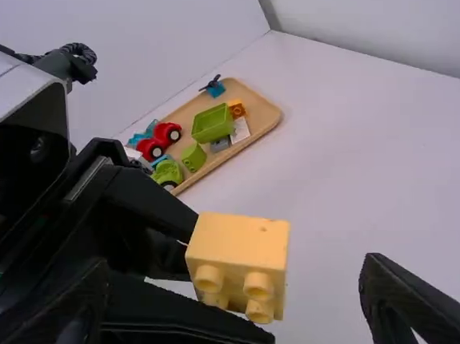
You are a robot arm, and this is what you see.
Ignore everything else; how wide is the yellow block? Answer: 3.2 centimetres
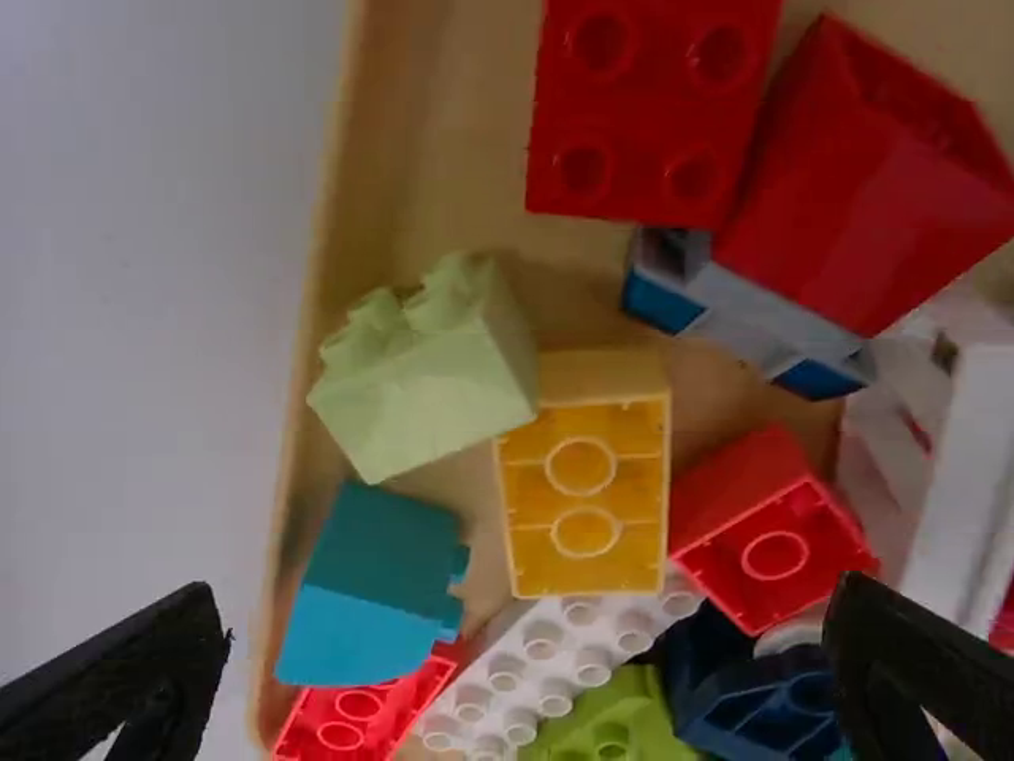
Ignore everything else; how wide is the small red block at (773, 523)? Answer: 3.2 centimetres
